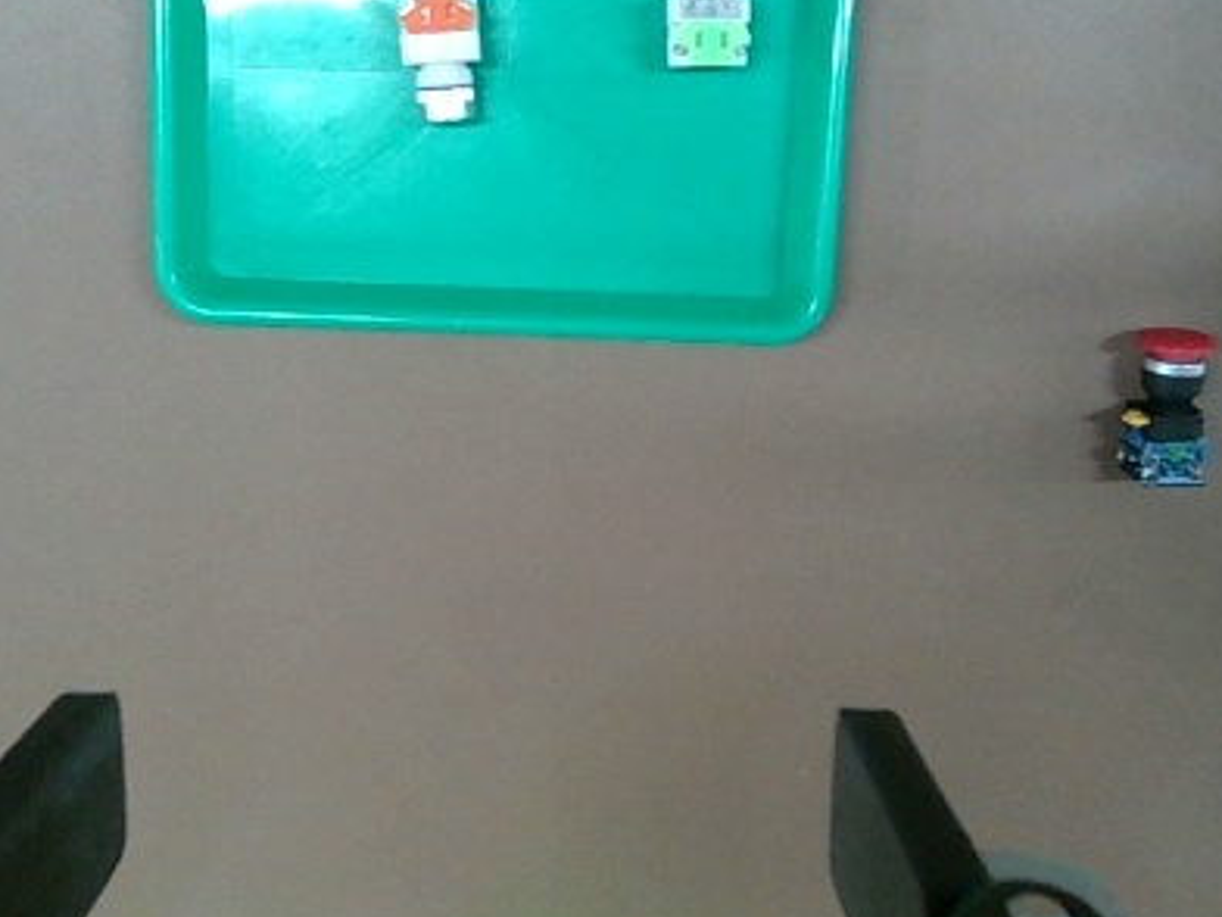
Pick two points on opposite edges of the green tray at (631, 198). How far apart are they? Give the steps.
True size ≈ 33.6 cm
Edge pixels: (152, 54), (847, 79)
Apparent size = √((847 − 152)² + (79 − 54)²) = 695 px
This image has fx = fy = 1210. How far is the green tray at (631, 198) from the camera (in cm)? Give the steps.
Distance = focal length × true size / apparent size = 1210 × 33.6 / 695 = 58.5 cm
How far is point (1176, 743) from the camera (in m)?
0.675
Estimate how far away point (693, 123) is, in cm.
61.1
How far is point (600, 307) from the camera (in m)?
0.618
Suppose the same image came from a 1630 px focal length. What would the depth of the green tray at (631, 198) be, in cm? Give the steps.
Distance = focal length × true size / apparent size = 1630 × 33.6 / 695 = 78.8 cm
